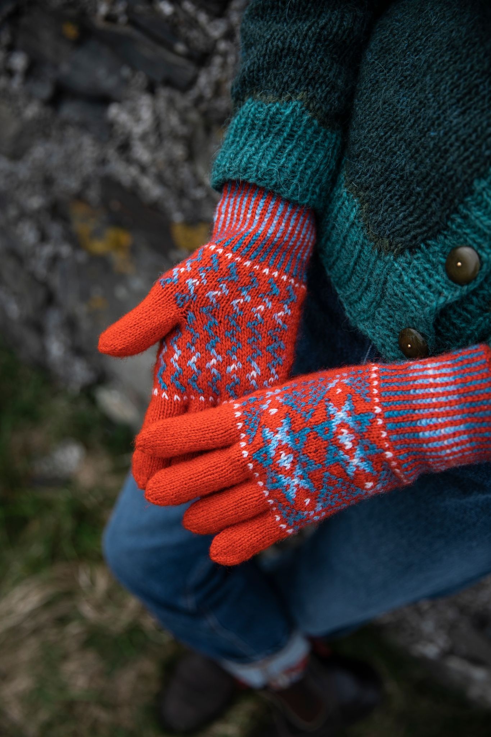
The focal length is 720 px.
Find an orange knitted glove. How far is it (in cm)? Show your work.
Pixel: (222, 312)
Edges: (134, 475), (291, 203)
Span in the image = √((291 - 134)² + (475 - 203)²) = 314 px
Physical span ≈ 24.6 cm
Distance = focal length · physical span / span in the image = 720 · 24.6 / 314 = 56.4 cm
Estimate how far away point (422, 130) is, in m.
0.488
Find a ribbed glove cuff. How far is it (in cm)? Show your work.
Pixel: (264, 229)
Edges: (218, 202), (309, 256)
Span in the image = √((309 - 218)² + (256 - 202)²) = 106 px
Physical span ≈ 8.4 cm
Distance = focal length · physical span / span in the image = 720 · 8.4 / 106 = 57.1 cm
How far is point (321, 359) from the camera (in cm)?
65.5
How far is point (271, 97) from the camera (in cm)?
54.8
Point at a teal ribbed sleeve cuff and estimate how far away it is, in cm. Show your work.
Pixel: (279, 152)
Edges: (226, 139), (336, 168)
Span in the image = √((336 - 226)² + (168 - 139)²) = 114 px
Physical span ≈ 8.8 cm
Distance = focal length · physical span / span in the image = 720 · 8.8 / 114 = 55.6 cm
